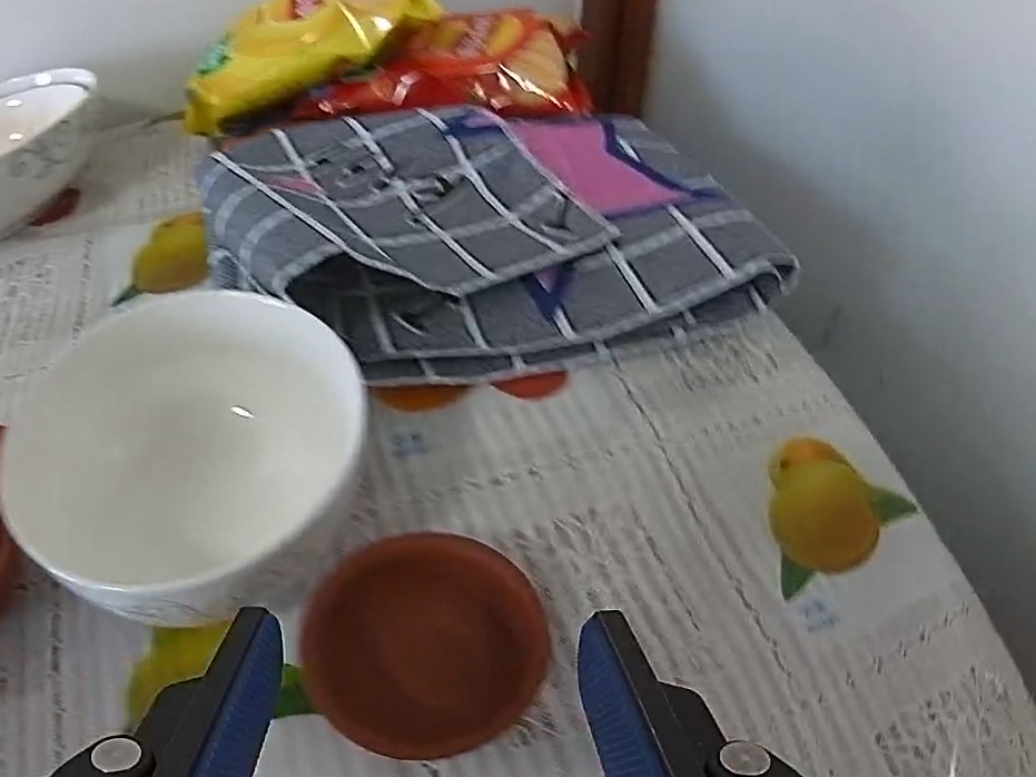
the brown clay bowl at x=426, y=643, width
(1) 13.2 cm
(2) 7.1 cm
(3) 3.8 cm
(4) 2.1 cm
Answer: (2) 7.1 cm
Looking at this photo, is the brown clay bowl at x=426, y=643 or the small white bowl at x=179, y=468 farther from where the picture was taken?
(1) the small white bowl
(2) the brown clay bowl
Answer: (1) the small white bowl
